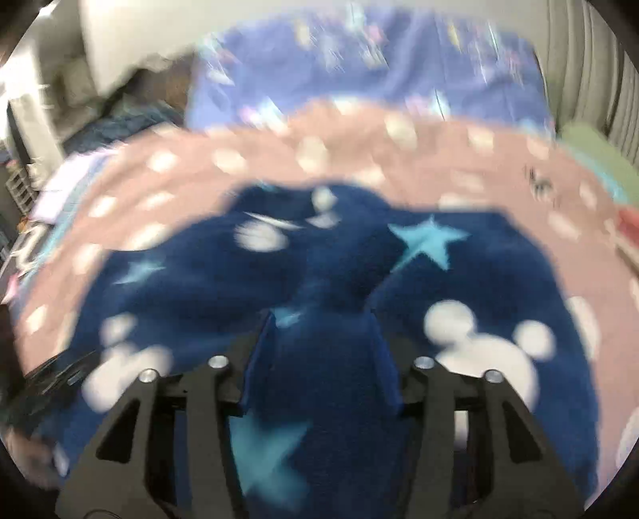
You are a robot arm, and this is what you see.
The camera sees point (211, 395) at a depth of 57mm.
The camera sees point (400, 373) at a depth of 70mm.
The camera sees the bedspread located at (399, 160) at a depth of 417mm.
